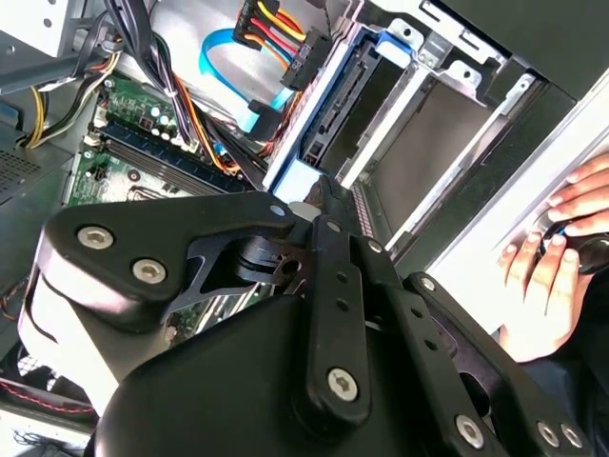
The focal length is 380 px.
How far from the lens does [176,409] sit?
2.15 inches

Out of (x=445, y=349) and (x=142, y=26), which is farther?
(x=142, y=26)

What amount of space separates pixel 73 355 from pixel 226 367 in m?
0.030

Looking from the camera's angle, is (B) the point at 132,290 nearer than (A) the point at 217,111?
Yes

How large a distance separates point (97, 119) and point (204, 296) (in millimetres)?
275

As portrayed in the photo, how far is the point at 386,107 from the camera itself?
193mm

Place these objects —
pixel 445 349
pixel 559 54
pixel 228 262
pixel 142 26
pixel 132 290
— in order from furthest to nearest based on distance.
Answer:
1. pixel 142 26
2. pixel 559 54
3. pixel 228 262
4. pixel 445 349
5. pixel 132 290

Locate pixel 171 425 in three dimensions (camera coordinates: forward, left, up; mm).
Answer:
(52, 18, -28)

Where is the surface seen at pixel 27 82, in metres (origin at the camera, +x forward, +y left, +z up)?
(0.211, 0.156, 0.081)

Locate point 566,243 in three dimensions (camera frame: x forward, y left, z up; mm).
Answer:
(369, -261, -17)

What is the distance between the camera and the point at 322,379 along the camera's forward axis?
2.45 inches

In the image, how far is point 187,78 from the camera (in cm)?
32.5

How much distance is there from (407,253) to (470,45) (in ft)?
0.354

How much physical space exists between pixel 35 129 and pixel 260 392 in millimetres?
348

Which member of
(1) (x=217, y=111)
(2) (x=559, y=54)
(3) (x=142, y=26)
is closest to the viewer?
(2) (x=559, y=54)

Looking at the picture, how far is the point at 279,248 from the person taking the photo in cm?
11.1

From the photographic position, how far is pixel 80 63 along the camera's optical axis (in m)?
0.247

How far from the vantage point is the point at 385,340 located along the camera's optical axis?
90 mm

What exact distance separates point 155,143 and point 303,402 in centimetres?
31.8

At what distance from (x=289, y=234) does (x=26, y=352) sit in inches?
12.84

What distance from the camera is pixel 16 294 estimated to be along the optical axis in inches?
14.37

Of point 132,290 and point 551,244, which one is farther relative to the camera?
point 551,244

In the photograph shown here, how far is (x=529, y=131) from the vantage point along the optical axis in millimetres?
176
